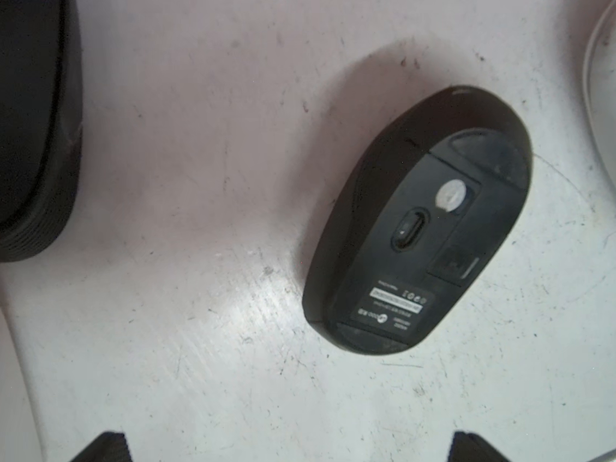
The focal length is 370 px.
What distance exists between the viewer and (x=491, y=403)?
0.19 m

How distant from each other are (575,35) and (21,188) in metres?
0.19

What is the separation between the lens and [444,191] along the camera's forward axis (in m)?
0.12

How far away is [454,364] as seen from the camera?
179mm

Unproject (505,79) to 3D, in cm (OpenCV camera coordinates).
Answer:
(7.3, -5.2, 14.3)

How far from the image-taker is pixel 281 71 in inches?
5.04

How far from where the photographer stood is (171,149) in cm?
12.9

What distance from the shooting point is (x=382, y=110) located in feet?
0.45

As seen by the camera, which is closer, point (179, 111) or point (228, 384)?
point (179, 111)

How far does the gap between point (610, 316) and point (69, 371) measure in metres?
0.25

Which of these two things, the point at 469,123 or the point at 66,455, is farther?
the point at 66,455

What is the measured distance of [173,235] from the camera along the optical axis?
137mm

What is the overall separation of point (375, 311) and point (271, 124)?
7.3cm

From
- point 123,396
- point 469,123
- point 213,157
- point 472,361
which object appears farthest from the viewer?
point 472,361

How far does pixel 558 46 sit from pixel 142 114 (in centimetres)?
15.2

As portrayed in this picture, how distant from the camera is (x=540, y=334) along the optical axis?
7.18 inches

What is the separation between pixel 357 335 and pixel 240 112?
0.280ft

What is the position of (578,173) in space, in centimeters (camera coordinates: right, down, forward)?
(11.2, -2.2, 16.0)

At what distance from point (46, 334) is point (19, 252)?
1.78 inches

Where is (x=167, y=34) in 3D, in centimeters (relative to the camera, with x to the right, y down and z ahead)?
(-4.6, -6.0, 11.9)

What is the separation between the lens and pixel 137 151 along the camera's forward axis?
12.7 centimetres

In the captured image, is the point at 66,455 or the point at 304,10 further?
the point at 66,455

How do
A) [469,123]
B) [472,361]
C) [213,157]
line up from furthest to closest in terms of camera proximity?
[472,361]
[213,157]
[469,123]
